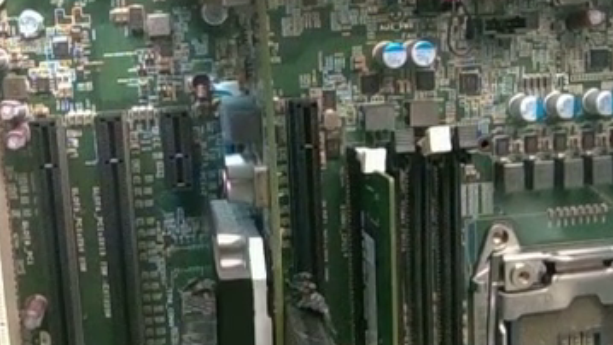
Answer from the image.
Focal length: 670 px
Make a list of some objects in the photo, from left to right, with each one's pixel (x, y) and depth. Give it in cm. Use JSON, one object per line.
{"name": "black PCIe slot", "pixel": [175, 125], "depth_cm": 21.5}
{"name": "black PCIe slot", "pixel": [304, 190], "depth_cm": 22.0}
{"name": "blue silver capacitor", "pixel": [391, 55], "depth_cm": 21.3}
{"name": "blue silver capacitor", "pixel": [420, 53], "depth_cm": 21.3}

